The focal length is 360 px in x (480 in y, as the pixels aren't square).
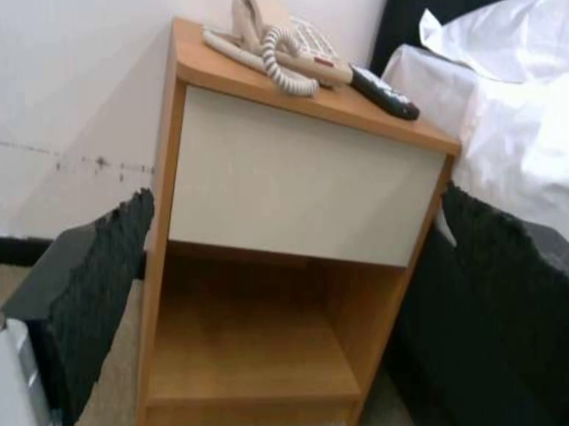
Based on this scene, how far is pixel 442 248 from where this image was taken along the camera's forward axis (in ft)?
1.777

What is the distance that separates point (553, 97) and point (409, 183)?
17.7cm

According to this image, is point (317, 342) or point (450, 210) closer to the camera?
point (450, 210)

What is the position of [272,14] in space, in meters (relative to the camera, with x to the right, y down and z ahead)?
(-0.017, -0.206, 0.483)

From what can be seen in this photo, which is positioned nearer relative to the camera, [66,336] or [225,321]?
[66,336]

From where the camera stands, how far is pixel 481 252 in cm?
10.4

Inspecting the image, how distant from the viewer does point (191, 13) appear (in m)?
0.643

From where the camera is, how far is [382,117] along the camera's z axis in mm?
471

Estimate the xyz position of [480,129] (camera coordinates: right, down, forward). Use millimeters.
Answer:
(256, -82, 471)

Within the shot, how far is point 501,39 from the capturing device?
0.633m

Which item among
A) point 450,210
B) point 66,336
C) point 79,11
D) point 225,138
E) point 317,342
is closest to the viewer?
point 66,336

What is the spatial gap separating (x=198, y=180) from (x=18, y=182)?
0.488m

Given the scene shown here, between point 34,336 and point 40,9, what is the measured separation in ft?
2.230

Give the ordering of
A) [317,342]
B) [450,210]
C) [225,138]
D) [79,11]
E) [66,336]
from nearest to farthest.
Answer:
[66,336] → [450,210] → [225,138] → [79,11] → [317,342]

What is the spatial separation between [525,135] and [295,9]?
0.451 meters

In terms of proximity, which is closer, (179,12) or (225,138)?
(225,138)

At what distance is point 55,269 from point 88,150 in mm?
697

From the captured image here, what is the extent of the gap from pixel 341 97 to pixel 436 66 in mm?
227

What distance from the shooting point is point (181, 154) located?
1.289 feet

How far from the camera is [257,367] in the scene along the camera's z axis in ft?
2.090

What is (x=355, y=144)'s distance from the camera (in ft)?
1.490

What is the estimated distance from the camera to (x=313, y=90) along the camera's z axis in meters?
0.402

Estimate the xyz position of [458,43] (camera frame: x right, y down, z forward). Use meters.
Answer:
(0.343, -0.252, 0.704)
